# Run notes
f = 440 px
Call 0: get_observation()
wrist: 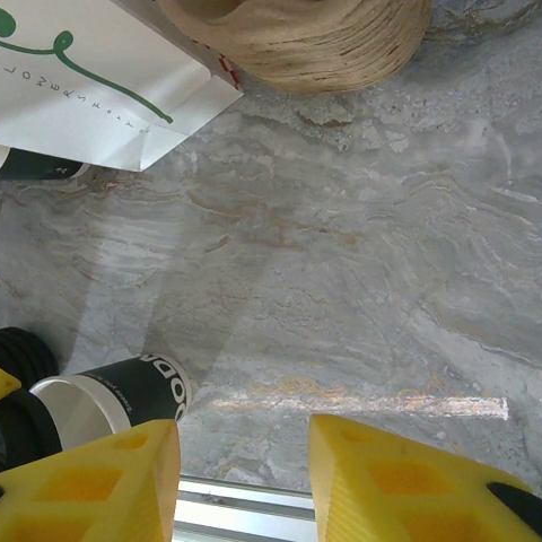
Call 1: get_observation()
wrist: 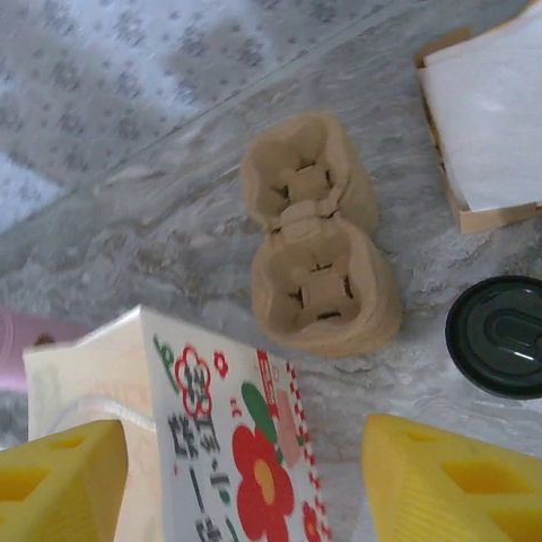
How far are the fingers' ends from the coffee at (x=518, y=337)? 11.1 inches.
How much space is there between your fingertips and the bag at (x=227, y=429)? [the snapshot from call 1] 9.5 inches.
